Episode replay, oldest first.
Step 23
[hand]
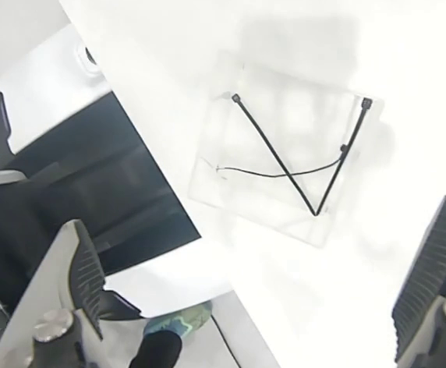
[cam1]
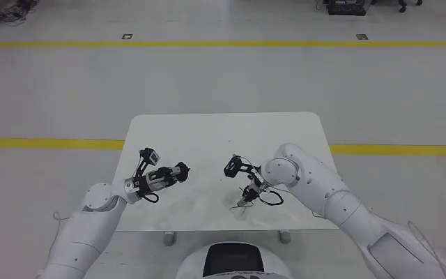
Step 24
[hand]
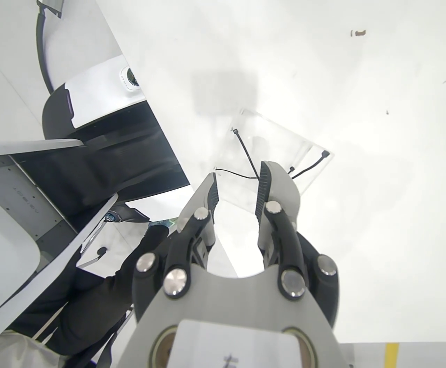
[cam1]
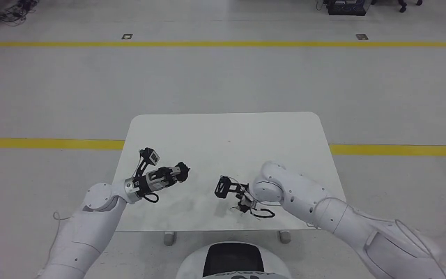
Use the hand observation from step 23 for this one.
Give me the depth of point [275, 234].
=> Estimated at 25.9 cm.
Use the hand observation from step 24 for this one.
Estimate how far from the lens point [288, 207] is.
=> 8.6 cm or so.
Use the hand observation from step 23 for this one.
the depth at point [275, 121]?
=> Around 23.5 cm.
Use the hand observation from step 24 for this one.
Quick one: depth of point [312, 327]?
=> The depth is 4.8 cm.
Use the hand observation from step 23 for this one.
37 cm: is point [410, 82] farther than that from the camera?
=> No
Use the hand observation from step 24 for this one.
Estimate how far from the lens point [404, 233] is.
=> About 20.4 cm from the camera.
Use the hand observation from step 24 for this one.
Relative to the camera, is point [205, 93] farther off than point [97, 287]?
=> No
